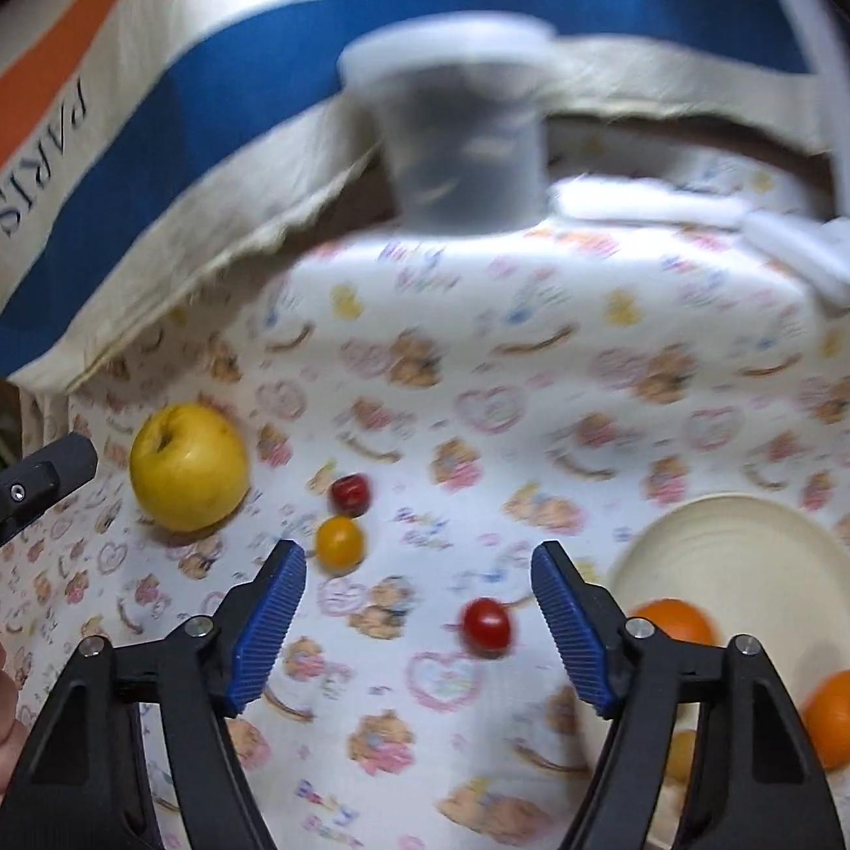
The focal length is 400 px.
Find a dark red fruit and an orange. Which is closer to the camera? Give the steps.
Dark red fruit: pixel (350, 494), depth ≈ 23.4 cm
Orange: pixel (677, 618), depth ≈ 12.0 cm
Comparison: 12.0 < 23.4
Closer to the camera: orange
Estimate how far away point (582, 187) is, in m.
0.171
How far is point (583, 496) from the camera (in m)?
0.223
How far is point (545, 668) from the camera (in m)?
0.160
